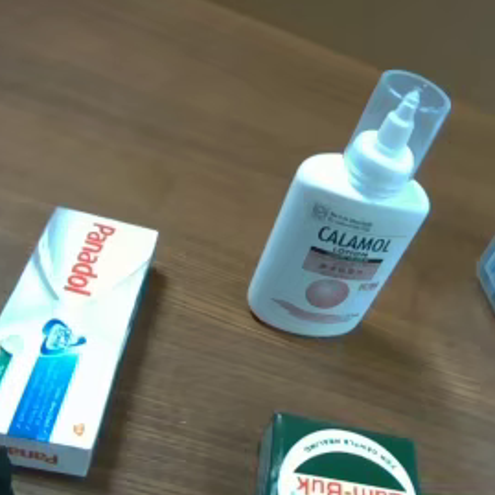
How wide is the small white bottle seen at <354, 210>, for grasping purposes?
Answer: 0.060 m.
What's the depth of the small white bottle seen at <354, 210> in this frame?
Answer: 0.251 m.
